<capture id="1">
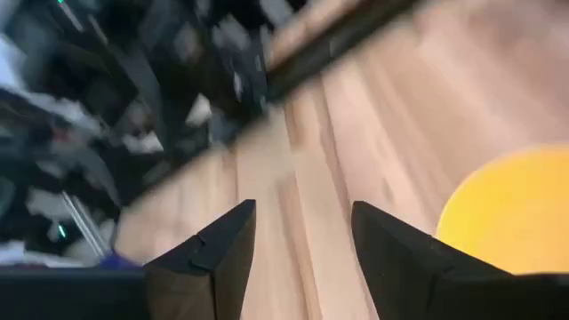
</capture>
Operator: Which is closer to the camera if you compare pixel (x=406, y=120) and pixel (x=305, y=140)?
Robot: Pixel (x=406, y=120)
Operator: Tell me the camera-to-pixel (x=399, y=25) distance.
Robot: 0.327m
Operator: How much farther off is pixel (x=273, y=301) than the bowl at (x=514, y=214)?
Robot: 0.102m
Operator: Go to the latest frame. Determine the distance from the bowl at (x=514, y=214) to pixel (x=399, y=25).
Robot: 0.242m
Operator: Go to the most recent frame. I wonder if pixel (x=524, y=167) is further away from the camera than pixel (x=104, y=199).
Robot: No
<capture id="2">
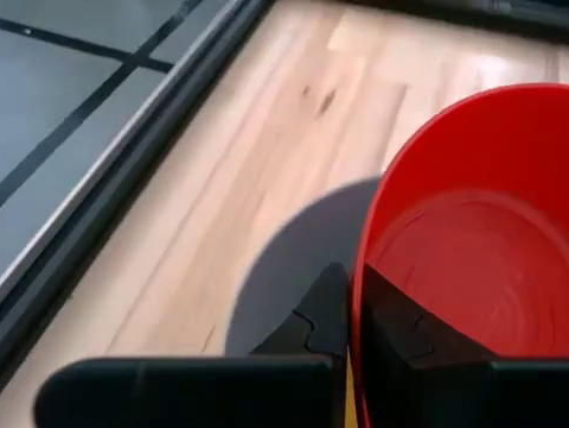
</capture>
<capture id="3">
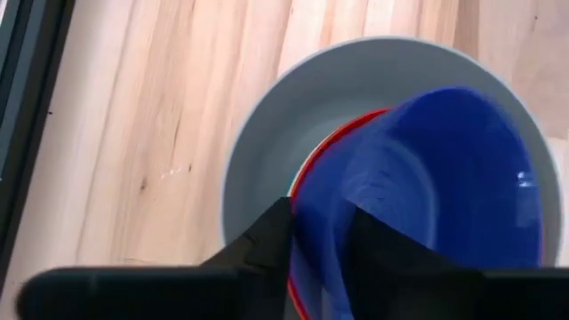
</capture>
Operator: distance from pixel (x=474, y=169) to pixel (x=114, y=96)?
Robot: 0.196m
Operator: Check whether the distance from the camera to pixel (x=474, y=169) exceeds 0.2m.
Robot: No
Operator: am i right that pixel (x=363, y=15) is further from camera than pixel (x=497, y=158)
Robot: Yes
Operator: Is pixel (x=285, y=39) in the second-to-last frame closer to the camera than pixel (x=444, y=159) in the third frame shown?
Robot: No
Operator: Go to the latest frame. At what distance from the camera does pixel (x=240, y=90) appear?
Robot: 0.175m
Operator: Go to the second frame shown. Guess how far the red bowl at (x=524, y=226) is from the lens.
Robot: 0.133m
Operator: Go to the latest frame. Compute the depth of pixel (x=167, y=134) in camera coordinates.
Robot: 0.170m
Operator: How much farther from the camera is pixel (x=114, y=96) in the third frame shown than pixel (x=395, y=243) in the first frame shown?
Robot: 0.094m
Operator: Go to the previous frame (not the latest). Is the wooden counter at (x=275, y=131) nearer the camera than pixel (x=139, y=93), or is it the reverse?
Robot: The wooden counter at (x=275, y=131)
